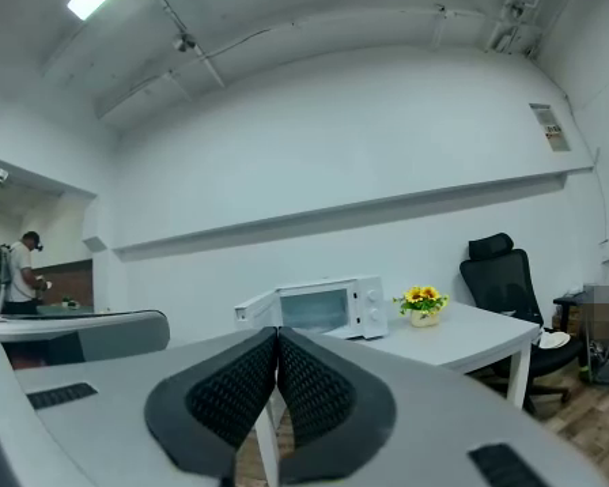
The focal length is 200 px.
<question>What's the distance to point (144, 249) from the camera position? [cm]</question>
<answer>184.1 cm</answer>
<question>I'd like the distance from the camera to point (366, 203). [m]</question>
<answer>1.489 m</answer>
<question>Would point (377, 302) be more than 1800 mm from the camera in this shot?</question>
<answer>nope</answer>
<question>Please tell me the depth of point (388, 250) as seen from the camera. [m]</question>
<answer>1.513 m</answer>
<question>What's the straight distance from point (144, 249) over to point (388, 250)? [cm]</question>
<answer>236.3 cm</answer>
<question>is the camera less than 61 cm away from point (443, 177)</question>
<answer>nope</answer>
